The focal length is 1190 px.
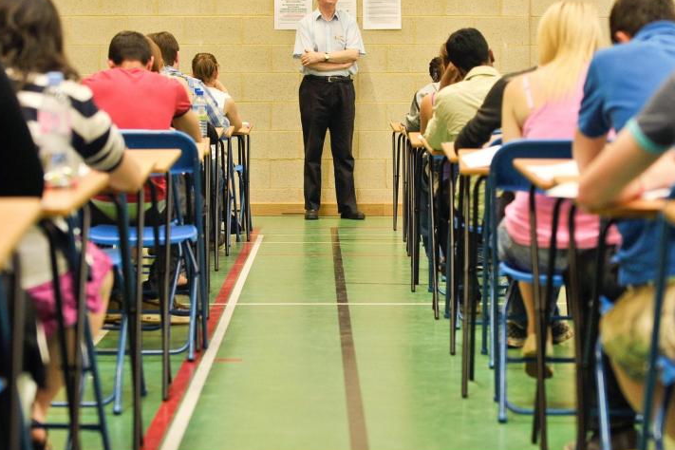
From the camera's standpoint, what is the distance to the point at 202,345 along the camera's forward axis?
4.35 meters

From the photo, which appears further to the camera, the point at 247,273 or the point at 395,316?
the point at 247,273

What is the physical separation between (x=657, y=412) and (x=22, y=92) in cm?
160

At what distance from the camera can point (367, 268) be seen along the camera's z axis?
629cm

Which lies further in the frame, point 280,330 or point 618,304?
point 280,330

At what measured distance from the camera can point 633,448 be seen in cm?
298

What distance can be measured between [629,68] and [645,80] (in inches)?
1.6

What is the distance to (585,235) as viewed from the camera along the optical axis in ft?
10.7

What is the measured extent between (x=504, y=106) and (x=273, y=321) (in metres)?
1.51

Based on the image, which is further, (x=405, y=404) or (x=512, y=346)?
(x=512, y=346)

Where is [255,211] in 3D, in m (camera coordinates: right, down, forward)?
(-0.61, -0.10, 8.97)

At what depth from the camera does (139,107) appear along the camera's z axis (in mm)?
4567

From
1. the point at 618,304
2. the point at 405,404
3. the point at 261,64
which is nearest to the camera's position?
the point at 618,304

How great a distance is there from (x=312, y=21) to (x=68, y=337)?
607 centimetres

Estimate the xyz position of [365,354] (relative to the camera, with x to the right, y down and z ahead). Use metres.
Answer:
(0.10, 0.47, 4.29)

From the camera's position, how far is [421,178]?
18.7ft

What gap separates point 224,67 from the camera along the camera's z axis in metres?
8.82

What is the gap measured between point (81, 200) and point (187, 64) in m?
6.87

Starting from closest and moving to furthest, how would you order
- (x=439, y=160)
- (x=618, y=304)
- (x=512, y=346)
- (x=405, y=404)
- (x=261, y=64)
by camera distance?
(x=618, y=304) → (x=405, y=404) → (x=512, y=346) → (x=439, y=160) → (x=261, y=64)

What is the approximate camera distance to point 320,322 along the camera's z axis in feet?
16.0

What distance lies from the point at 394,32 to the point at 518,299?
481 cm

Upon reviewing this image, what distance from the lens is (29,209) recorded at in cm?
178

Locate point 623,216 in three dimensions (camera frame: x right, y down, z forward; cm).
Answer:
(50, -1, 209)
